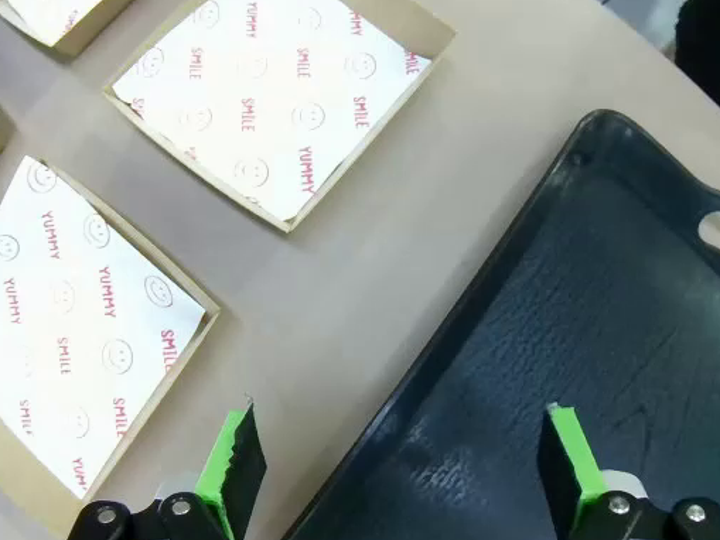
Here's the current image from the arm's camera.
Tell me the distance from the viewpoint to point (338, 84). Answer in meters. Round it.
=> approximately 0.27 m
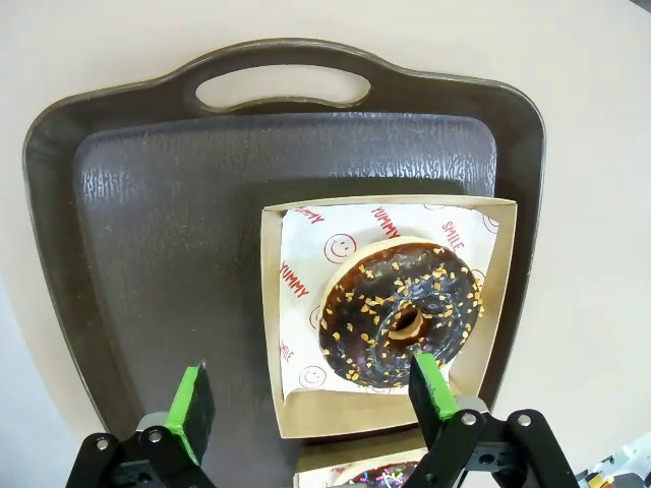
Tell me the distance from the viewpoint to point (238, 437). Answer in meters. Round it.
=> approximately 0.25 m
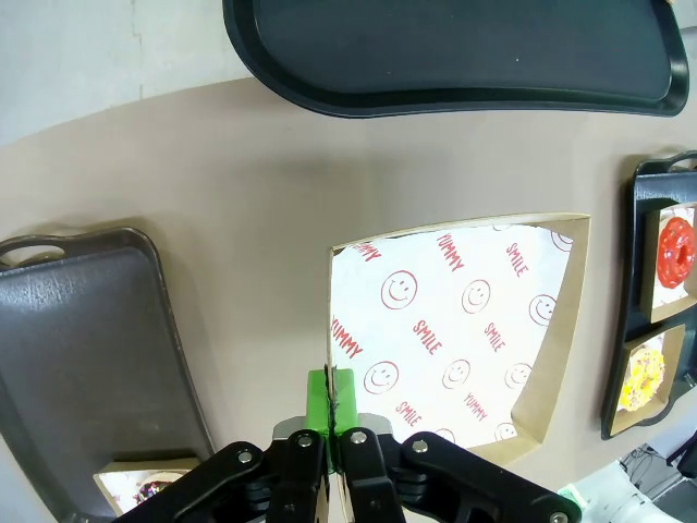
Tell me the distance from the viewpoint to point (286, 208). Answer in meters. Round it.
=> approximately 0.33 m
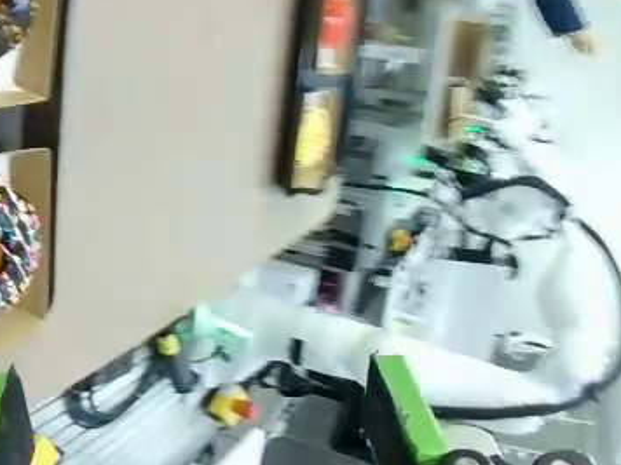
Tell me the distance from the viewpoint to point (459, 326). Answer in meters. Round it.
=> approximately 2.78 m
